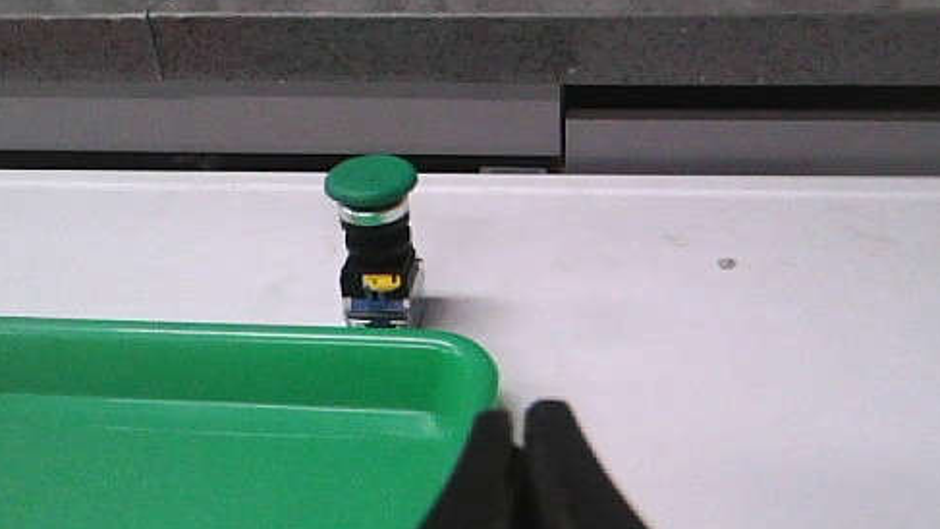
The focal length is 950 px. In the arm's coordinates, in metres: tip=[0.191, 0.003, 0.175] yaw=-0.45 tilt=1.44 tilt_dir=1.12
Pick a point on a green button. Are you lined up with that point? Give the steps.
Green button: pixel (371, 182)
Spot straight below the gripper: below the image
Error right in the image ≈ -0.065 m
Error up in the image ≈ 0.261 m
Image right, in the arm's axes = (cos(yaw), sin(yaw)) = (cos(-0.45), sin(-0.45)) = (0.900, -0.435)
Image up, in the arm's axes = (-sin(yaw), cos(yaw)) = (0.435, 0.900)
Move = error right × image right + error up × image up = -0.065 × (0.900, -0.435) + 0.261 × (0.435, 0.900) = (0.055, 0.263) m
Target = tip + move = (0.191, 0.003) + (0.055, 0.263) = (0.246, 0.266) m
Length of the move = √(0.055² + 0.263²) = 0.269 m
Lined up (within 0.02 m)? 0.269 ≥ 0.02, so no
